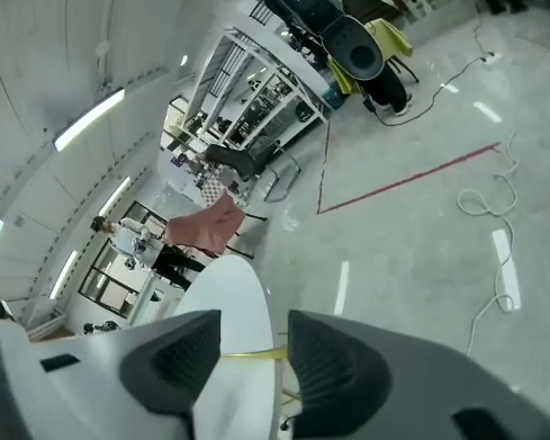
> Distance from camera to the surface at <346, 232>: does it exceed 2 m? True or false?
False
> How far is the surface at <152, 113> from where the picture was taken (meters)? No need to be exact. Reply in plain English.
Roughly 2.8 m from the viewpoint.
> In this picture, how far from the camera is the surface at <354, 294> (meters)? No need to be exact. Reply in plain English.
It's roughly 0.7 m from the lens.
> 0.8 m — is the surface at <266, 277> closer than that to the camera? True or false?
False
